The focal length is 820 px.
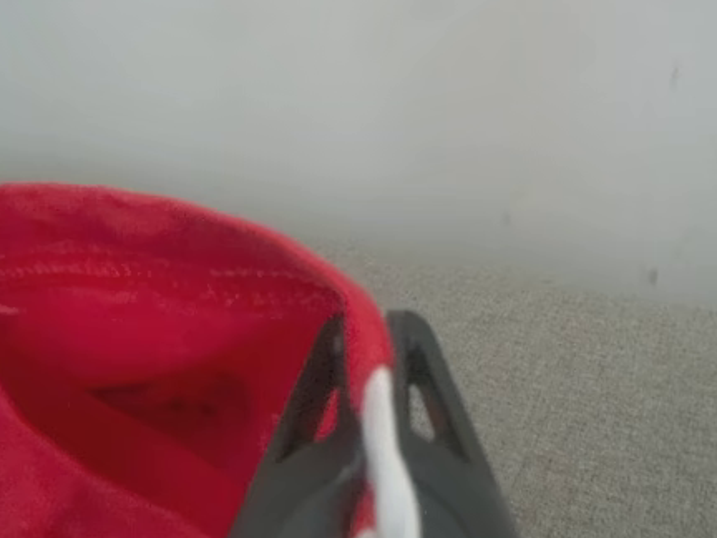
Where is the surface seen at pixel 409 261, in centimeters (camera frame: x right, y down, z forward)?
(2.1, -0.3, 32.7)

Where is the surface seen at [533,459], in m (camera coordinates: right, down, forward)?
(0.050, 0.054, 0.232)

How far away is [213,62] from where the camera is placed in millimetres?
485

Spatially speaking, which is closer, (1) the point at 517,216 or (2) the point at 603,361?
(2) the point at 603,361

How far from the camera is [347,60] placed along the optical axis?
1.456 feet

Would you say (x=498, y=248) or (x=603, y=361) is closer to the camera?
(x=603, y=361)

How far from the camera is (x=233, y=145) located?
514 mm

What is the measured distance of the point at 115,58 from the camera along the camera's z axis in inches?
20.36

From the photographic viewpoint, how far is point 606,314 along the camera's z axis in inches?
11.51

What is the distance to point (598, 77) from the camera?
388 mm

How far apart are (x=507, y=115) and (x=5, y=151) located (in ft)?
1.290

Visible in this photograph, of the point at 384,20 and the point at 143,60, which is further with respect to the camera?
the point at 143,60

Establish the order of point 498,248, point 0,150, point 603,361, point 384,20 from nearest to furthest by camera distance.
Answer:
point 603,361 < point 384,20 < point 498,248 < point 0,150

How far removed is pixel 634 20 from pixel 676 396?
0.193m

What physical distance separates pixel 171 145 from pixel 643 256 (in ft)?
0.996

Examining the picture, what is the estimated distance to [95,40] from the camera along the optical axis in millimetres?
516

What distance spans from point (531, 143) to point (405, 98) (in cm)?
7.3

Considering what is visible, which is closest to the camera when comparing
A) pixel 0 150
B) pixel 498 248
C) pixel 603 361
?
pixel 603 361

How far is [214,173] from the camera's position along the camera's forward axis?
1.761 ft

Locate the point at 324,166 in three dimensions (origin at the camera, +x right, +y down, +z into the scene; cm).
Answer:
(-2.0, -6.2, 49.3)

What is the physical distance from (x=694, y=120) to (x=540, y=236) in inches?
4.27

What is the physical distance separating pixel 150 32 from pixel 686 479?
1.311ft

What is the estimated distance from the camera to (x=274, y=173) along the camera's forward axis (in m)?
0.514
